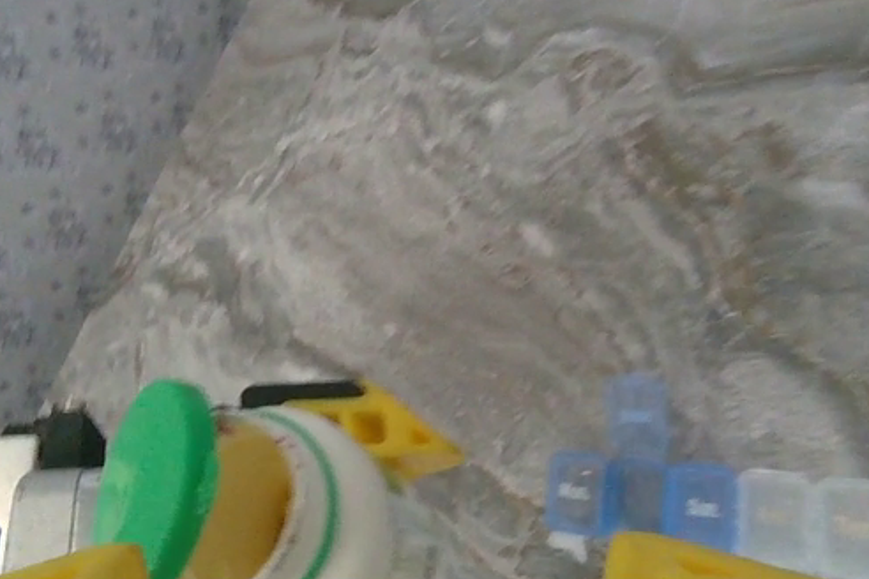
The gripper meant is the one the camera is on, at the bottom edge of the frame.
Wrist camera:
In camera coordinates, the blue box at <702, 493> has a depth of 0.308m.
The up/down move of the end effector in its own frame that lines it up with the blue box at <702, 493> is 0.134m down.
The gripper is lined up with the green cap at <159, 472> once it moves 0.035m to the left and 0.001m up.
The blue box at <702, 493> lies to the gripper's right.
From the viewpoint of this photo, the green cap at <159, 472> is 0.111m away.
